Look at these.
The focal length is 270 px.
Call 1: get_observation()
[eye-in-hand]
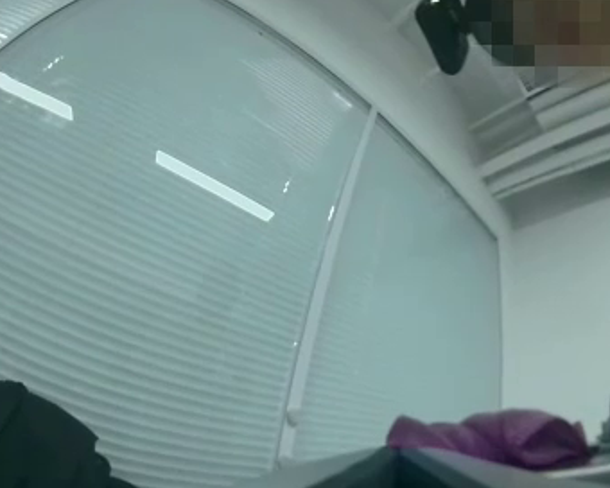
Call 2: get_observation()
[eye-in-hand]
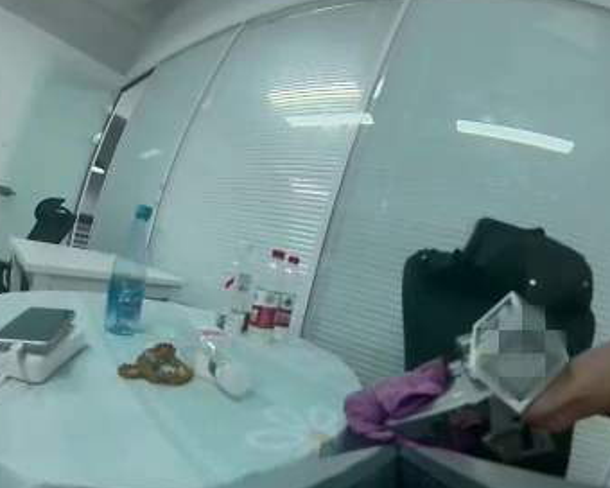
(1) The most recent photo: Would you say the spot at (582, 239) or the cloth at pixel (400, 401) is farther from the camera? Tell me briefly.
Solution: Looks like the spot at (582, 239).
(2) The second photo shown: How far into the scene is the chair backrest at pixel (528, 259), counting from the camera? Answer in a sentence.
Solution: Its depth is about 46.4 cm.
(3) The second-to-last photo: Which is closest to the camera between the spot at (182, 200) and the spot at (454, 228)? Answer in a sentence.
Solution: The spot at (182, 200) is nearer the lens.
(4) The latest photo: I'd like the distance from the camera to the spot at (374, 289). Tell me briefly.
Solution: 81.0 cm.
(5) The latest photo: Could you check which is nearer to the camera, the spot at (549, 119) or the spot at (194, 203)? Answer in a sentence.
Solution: It looks like the spot at (549, 119) is nearer.
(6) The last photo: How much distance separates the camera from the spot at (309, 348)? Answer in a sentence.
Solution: I'd estimate 67.7 cm.
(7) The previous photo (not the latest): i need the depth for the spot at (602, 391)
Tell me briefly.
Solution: Around 62.8 cm.
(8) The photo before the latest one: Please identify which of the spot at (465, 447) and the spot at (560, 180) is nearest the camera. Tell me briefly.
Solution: Should be the spot at (465, 447).
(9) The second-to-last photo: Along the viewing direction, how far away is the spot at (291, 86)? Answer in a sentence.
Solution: It's roughly 96.3 cm from the lens.
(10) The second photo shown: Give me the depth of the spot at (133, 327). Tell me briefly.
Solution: Looks like 49.6 cm.
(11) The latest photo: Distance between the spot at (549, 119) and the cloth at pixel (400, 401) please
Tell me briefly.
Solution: Estimated: 100.2 cm.
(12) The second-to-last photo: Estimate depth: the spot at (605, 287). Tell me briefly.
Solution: About 88.0 cm from the camera.
